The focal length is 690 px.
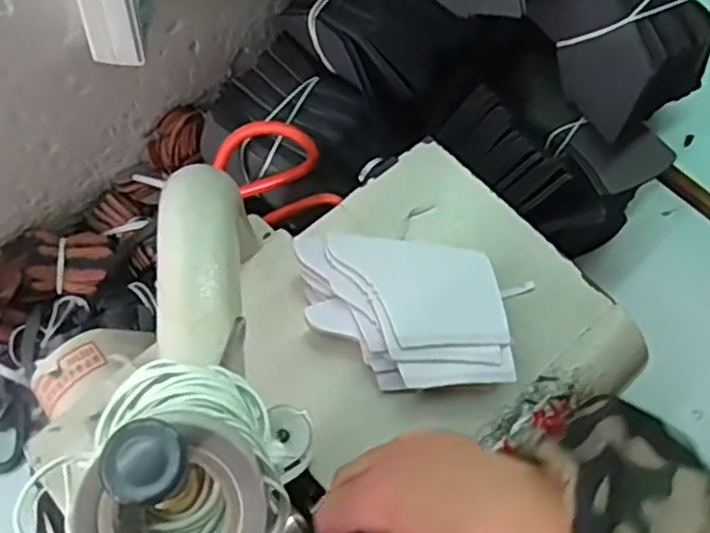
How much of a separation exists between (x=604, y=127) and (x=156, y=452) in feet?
1.54

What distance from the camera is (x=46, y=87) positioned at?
47.8 centimetres

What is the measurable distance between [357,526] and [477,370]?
120mm

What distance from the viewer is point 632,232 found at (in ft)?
2.09

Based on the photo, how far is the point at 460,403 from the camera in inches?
16.75

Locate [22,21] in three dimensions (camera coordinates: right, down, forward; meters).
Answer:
(-0.209, -0.154, 0.424)

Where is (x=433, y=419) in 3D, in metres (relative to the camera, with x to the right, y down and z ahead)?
(0.047, 0.092, 0.421)

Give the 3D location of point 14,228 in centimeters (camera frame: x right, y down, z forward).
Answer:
(-27.8, -3.1, 55.8)

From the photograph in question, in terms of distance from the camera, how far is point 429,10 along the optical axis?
524mm

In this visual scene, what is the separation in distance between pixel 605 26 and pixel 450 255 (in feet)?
0.78

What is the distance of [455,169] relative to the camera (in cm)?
49.9

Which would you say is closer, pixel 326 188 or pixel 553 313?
pixel 553 313

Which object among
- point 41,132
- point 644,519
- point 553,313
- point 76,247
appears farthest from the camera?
point 76,247

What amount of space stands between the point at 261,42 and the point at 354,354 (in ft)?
1.04

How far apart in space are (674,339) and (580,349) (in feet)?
0.65

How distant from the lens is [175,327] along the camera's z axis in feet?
1.03

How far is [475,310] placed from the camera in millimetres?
418

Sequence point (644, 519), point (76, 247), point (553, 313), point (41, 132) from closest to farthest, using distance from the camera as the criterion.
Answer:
point (644, 519) → point (553, 313) → point (41, 132) → point (76, 247)

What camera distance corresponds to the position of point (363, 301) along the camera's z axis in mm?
422

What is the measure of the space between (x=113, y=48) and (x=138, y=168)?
18.8 centimetres

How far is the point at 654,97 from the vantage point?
0.54 m

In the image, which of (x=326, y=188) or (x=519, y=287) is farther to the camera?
(x=326, y=188)

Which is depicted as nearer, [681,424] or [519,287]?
[519,287]
